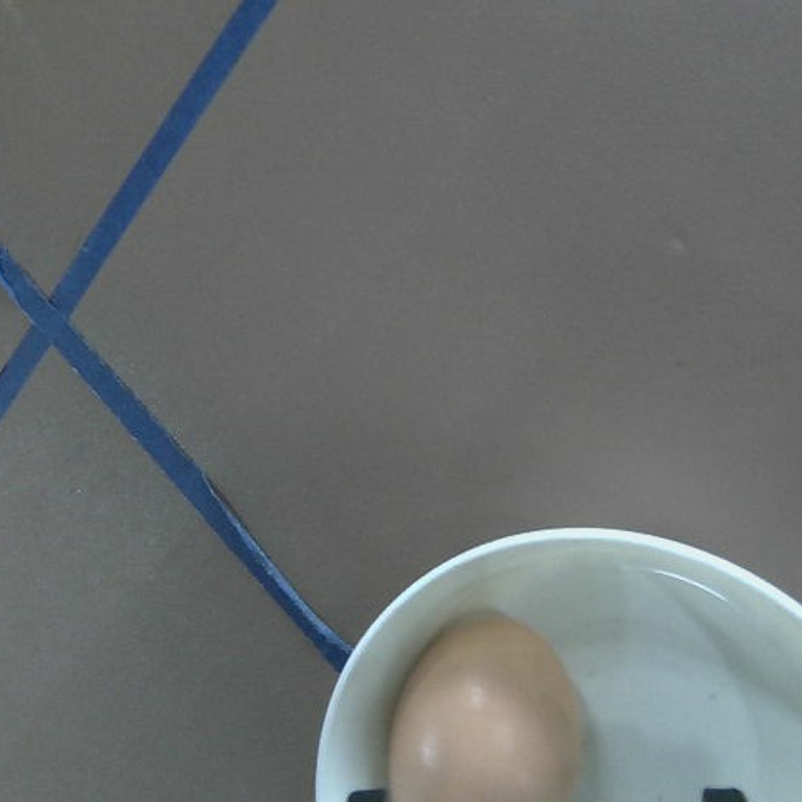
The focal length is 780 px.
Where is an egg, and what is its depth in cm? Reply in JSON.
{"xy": [487, 719], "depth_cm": 16.4}
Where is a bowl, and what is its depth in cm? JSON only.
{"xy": [714, 684], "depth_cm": 18.5}
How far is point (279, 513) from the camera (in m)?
0.225
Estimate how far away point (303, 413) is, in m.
0.222
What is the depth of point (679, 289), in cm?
18.8
